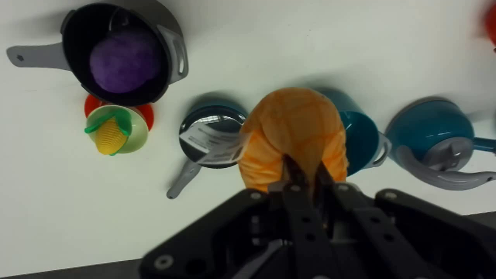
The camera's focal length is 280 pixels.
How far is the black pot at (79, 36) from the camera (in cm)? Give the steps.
Physical size ≈ 19.6 cm
Opposite edges: (13, 63), (185, 48)
Size in the image = √((185 − 13)² + (63 − 48)²) = 173 px
Distance = focal length × physical size / size in the image = 280 × 19.6 / 173 = 31.7 cm
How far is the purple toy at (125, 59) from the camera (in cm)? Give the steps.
Physical size ≈ 6.6 cm
Opposite edges: (112, 32), (139, 86)
Size in the image = √((139 − 112)² + (86 − 32)²) = 60 px
Distance = focal length × physical size / size in the image = 280 × 6.6 / 60 = 30.8 cm
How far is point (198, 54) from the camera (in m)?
0.384
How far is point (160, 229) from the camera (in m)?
0.564
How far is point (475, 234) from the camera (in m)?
0.096
